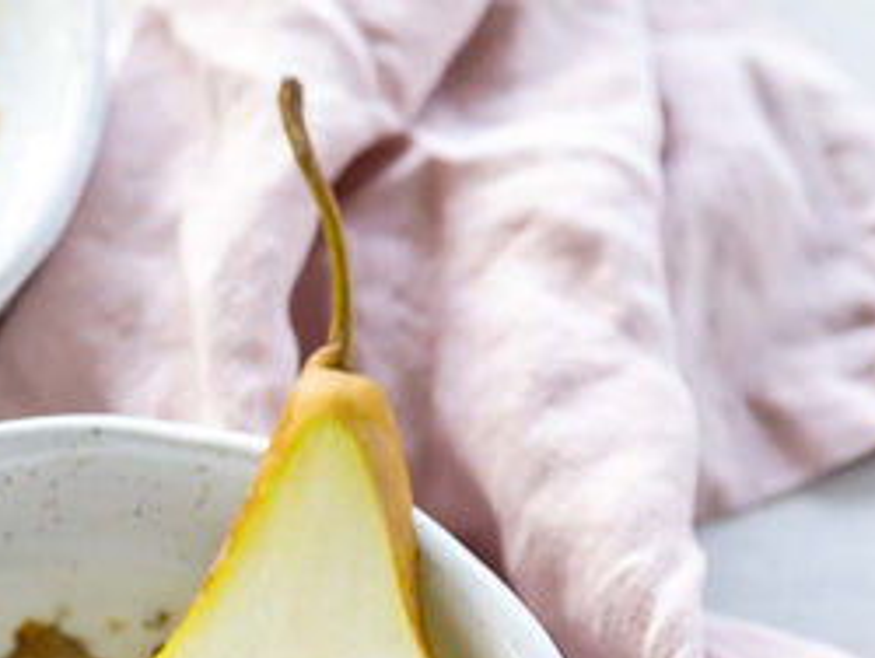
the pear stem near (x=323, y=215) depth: 0.560m
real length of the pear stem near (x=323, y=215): 0.042m
